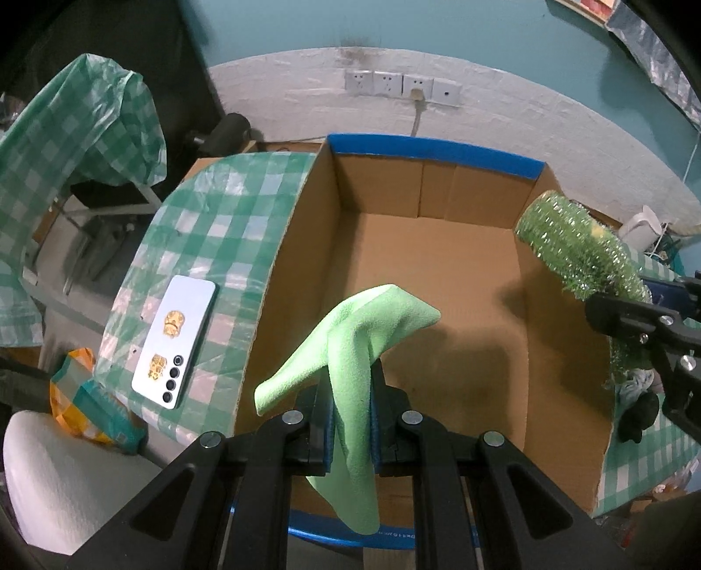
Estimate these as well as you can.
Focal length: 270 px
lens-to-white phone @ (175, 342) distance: 26.1 centimeters
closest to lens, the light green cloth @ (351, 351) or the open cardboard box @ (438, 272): The light green cloth
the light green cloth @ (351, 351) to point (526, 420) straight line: 22.2 centimeters
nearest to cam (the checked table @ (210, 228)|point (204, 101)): The checked table @ (210, 228)
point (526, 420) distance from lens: 19.7 centimeters
